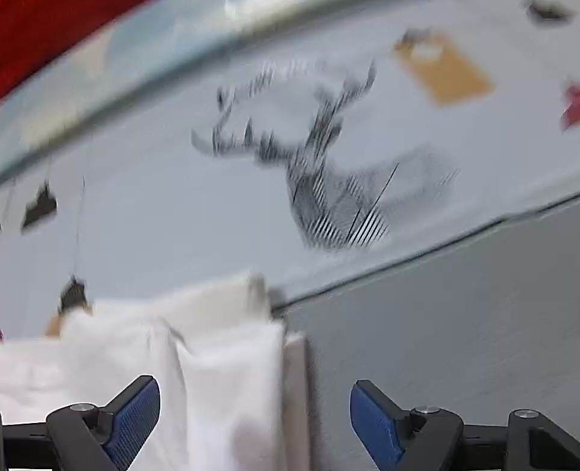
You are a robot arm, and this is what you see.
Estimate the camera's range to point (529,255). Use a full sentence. The camera sees point (529,255) at a depth of 10.1 inches.
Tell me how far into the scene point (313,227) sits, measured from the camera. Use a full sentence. From where the picture was taken, point (313,227) is about 12.6 inches away.
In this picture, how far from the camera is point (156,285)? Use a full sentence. Point (156,285) is at a depth of 13.2 inches.
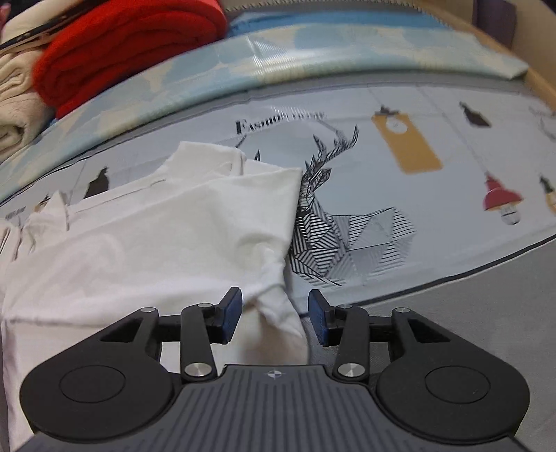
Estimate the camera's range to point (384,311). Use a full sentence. The camera sees point (384,311) at a depth of 7.6 inches.
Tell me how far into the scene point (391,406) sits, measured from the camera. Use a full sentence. From where the picture was taken, point (391,406) is about 1.7 inches away.
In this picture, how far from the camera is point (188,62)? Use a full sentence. Point (188,62) is at a depth of 18.8 inches.
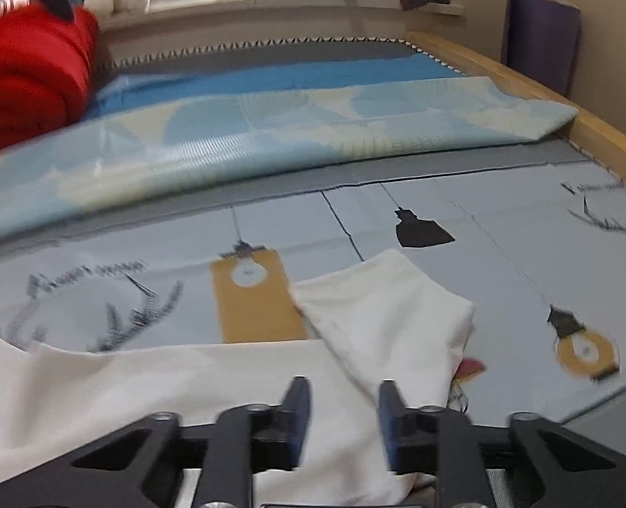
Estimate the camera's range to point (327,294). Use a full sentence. The camera sees point (327,294) at a depth of 13.1 inches.
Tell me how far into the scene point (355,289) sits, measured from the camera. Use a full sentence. From where the picture was taken, point (355,289) is about 13.3 inches away.
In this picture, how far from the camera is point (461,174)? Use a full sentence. Point (461,174) is at a depth of 19.3 inches.
